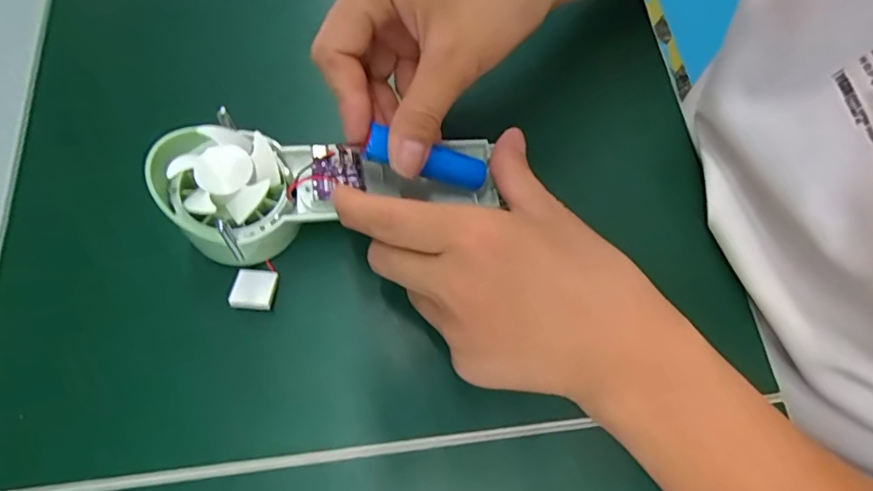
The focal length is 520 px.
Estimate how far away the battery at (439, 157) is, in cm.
25.9
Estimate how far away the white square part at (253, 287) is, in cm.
26.3
